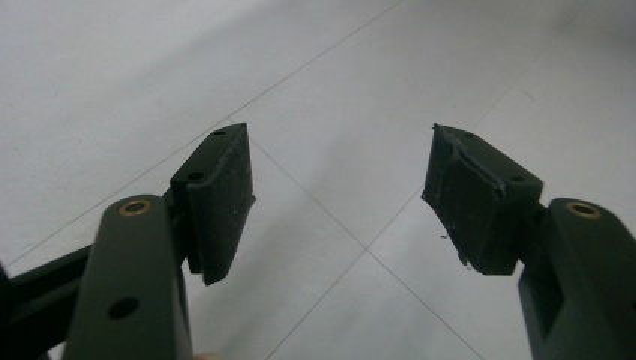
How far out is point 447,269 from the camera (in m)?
0.14

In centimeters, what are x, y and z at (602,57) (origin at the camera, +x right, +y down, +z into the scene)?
(19.4, -8.4, 22.1)

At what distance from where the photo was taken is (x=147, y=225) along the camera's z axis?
70 millimetres

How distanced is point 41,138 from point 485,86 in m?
0.23

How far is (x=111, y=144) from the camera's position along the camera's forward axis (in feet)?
0.49

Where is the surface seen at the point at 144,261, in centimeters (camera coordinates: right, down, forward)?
(-3.3, 1.5, 6.1)

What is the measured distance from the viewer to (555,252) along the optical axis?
65mm

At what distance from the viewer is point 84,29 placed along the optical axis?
6.96 inches

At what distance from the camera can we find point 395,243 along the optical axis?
0.14m

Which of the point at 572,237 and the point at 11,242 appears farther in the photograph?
the point at 11,242

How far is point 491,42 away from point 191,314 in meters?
0.23

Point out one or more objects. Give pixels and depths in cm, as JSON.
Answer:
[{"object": "bare white worktop", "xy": [135, 83], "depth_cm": 16.5}]

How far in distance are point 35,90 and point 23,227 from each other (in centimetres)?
7.1

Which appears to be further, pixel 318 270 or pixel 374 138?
pixel 374 138

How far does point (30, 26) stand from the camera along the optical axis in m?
0.17

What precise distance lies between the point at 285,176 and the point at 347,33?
0.346 feet

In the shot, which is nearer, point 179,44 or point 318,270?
point 318,270

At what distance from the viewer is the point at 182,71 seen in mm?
173
